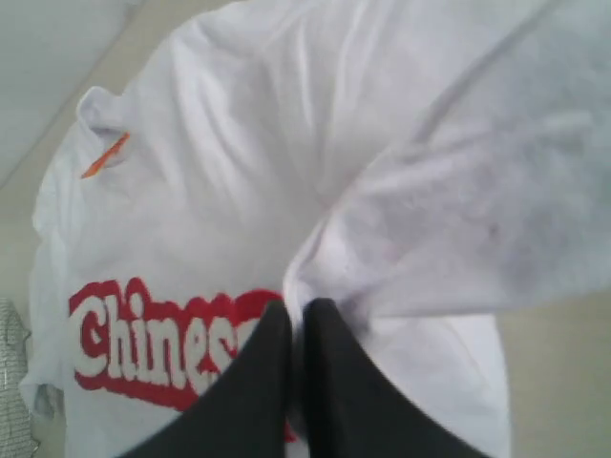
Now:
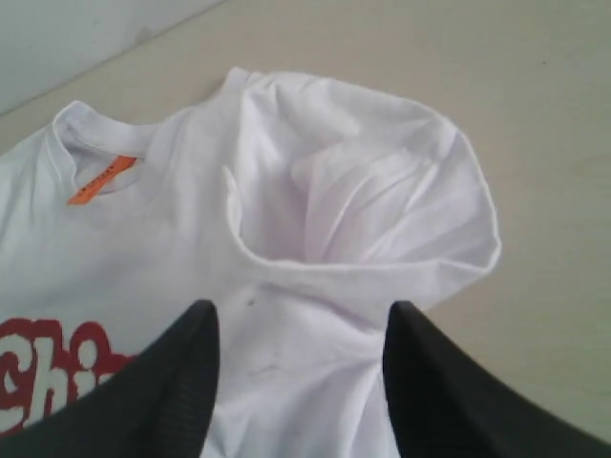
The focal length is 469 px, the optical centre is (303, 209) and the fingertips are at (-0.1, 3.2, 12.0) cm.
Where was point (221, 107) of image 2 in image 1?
[160, 62]
